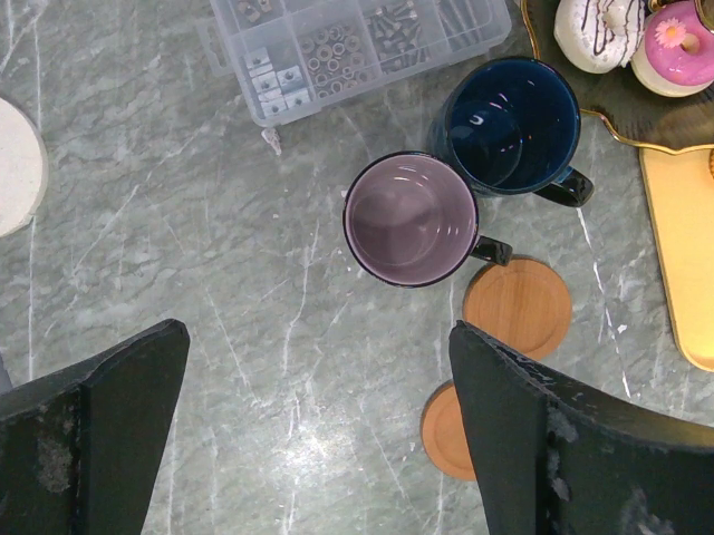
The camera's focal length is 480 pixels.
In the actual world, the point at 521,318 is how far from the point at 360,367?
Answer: 5.5 inches
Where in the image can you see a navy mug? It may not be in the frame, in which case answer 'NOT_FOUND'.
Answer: 515,123
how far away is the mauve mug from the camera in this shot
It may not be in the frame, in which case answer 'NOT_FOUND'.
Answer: 15.6 inches
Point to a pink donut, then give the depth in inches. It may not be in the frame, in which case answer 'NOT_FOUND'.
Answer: 686,45, 14.4 inches
